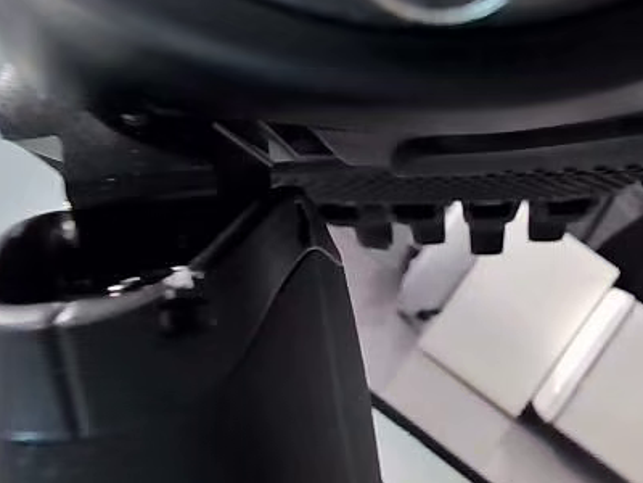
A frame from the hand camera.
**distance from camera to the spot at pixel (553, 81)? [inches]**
2.0in

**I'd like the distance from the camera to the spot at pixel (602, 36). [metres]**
0.050m

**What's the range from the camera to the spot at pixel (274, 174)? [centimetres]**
7.4cm

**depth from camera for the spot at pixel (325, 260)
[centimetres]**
7.9cm

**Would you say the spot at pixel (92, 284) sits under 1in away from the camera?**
no

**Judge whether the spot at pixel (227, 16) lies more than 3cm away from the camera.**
yes

